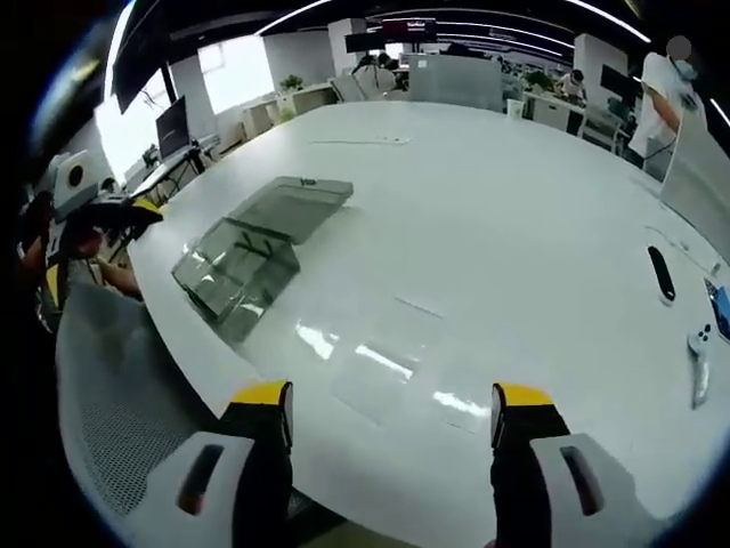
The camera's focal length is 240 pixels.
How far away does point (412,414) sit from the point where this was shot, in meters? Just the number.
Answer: 0.160
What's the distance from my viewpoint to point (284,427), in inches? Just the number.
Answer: 3.1
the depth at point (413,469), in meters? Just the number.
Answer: 0.131
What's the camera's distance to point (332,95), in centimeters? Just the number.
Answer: 330.2
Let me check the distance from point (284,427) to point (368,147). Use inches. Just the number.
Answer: 21.6
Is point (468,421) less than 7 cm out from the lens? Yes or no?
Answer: No.
